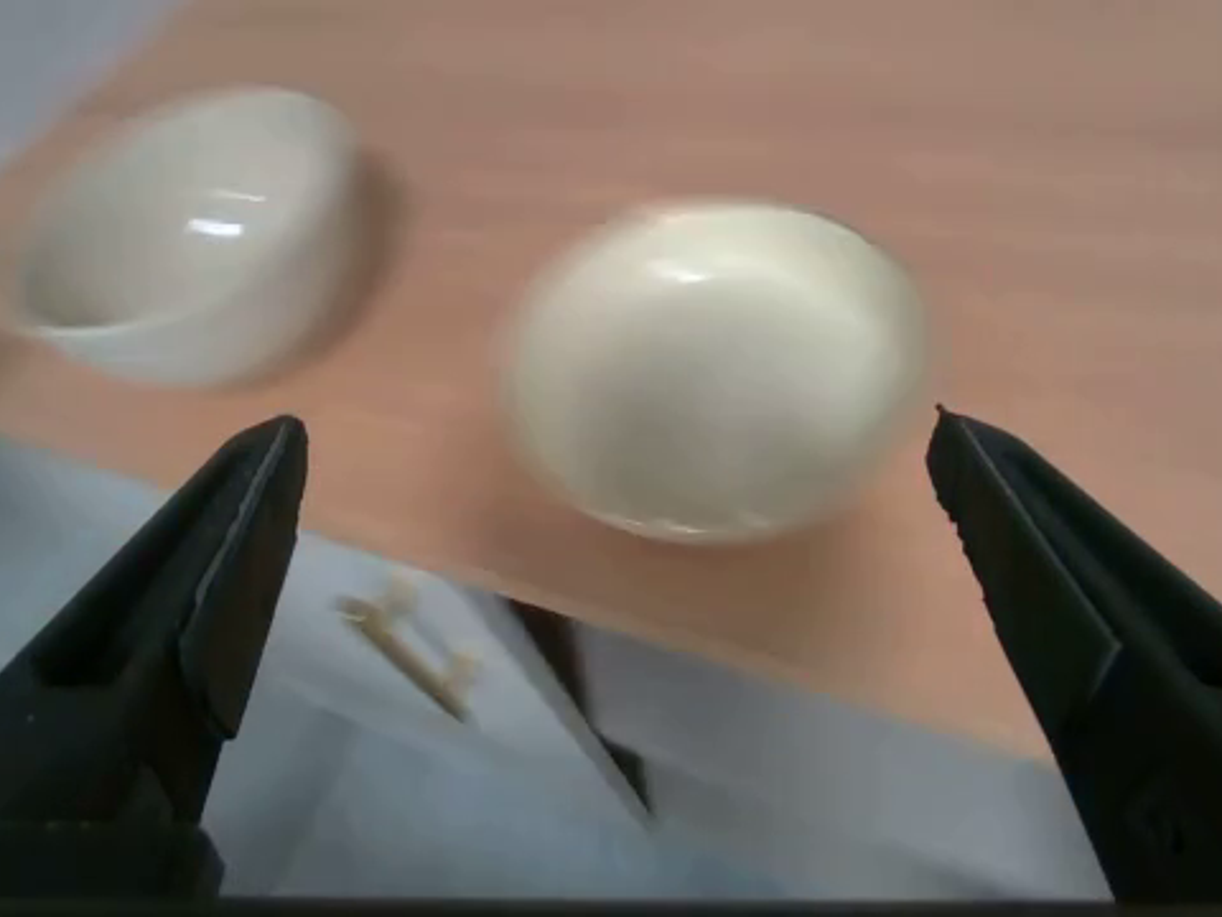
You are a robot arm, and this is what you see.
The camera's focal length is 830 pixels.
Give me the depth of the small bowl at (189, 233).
39.1 centimetres.
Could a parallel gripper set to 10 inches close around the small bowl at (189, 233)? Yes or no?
Yes.
